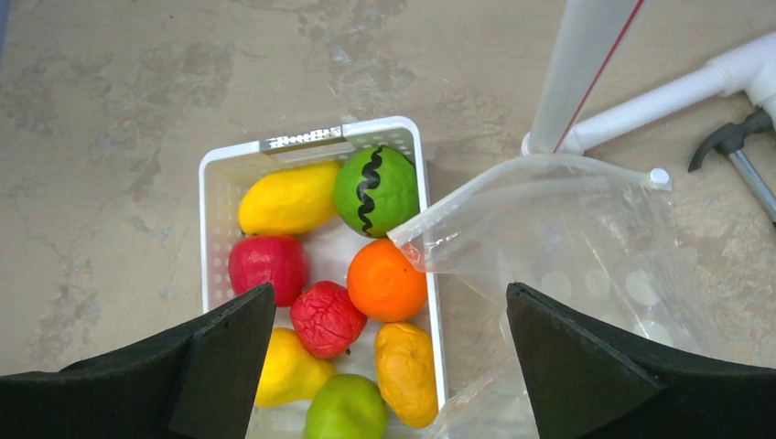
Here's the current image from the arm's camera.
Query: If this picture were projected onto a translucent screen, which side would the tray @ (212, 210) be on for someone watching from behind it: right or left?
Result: right
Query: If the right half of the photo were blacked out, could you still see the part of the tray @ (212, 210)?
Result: yes
